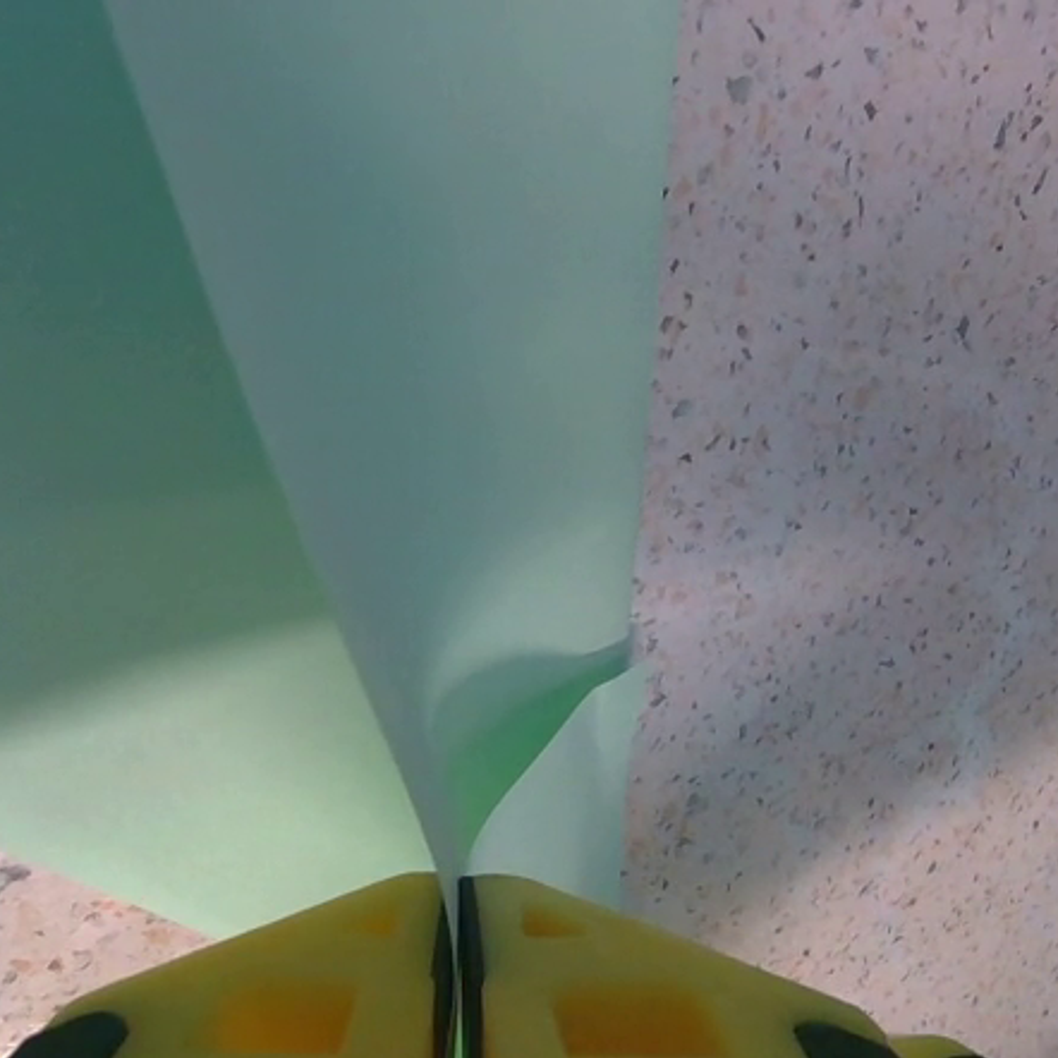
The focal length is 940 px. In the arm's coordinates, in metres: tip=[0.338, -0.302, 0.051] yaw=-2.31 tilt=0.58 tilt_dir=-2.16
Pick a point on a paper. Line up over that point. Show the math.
Paper: pixel (305, 360)
Where the gripper would land: (310, 745)
Error right in the picture ≈ 0.003 m
Error up in the picture ≈ 0.050 m
Picture right, in the arm's axes = (cos(yaw), sin(yaw)) = (cos(-2.31), sin(-2.31)) = (-0.674, -0.739)
Picture up, in the arm's axes = (-sin(yaw), cos(yaw)) = (0.739, -0.674)
Move = error right · picture right + error up · picture up = 0.003 · (-0.674, -0.739) + 0.050 · (0.739, -0.674) = (0.035, -0.036) m
Goal = tip + move = (0.338, -0.302) + (0.035, -0.036) = (0.373, -0.338) m
Length of the move = √(0.035² + (-0.036)²) = 0.050 m
Lined up to begin with (within 0.02 m)? 0.050 ≥ 0.02, so no
